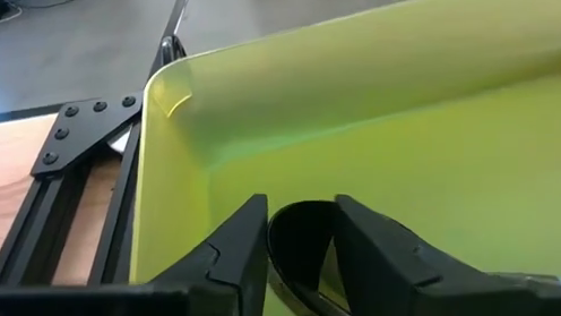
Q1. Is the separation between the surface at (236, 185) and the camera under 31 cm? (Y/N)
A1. Y

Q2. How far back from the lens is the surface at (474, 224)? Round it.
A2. about 17 cm

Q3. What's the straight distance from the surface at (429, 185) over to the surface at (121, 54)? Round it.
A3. about 201 cm

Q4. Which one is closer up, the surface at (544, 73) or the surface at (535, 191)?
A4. the surface at (535, 191)

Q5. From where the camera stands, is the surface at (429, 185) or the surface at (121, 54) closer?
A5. the surface at (429, 185)

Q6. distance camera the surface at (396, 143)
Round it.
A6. about 21 cm

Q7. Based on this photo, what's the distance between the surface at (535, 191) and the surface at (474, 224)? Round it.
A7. about 4 cm

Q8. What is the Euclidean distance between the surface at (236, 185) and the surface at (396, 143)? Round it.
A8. about 9 cm

